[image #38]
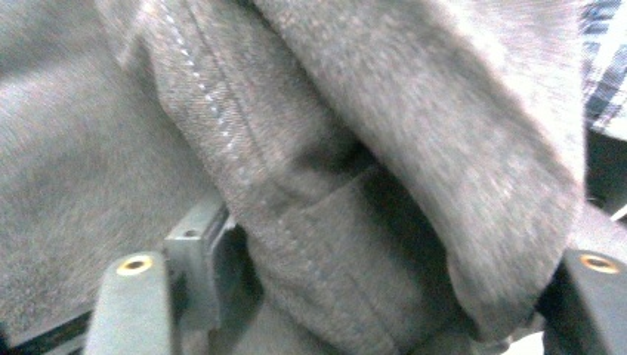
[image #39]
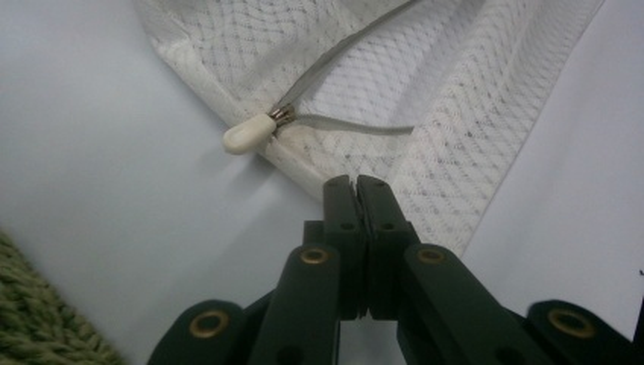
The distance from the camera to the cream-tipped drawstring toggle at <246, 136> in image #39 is 4.0 in.
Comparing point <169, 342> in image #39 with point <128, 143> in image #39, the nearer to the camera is point <169, 342> in image #39.
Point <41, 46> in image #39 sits 5.8 in from the camera.
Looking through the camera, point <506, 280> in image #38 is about 2.8 in away.
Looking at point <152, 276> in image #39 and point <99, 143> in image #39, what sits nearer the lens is point <152, 276> in image #39.
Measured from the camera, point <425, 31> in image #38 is 2.6 in away.
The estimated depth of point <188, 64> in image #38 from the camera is 3.0 in.
